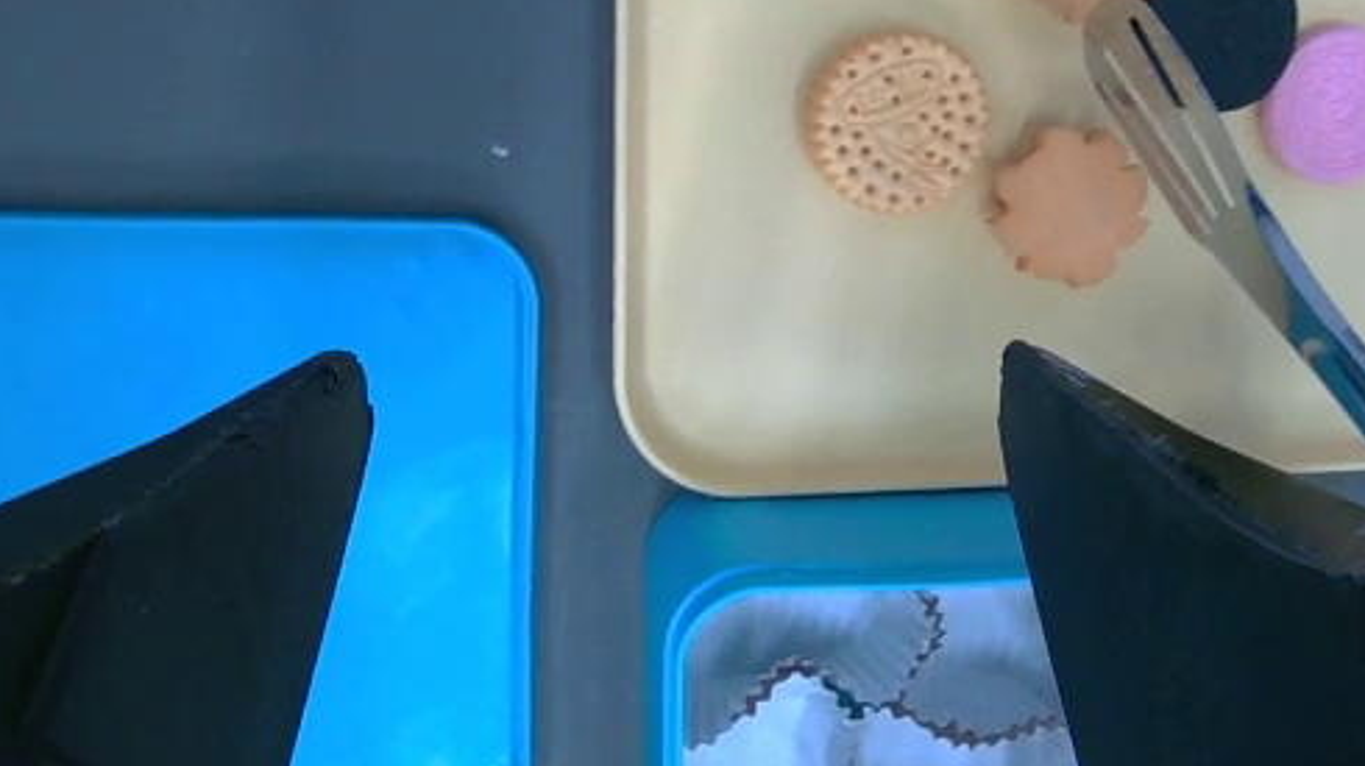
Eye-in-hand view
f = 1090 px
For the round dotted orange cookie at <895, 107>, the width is 4.7 cm.
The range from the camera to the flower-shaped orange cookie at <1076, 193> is 29.2 cm.
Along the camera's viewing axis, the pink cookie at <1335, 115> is 30.7 cm out.
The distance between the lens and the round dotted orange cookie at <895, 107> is 28.5 cm.
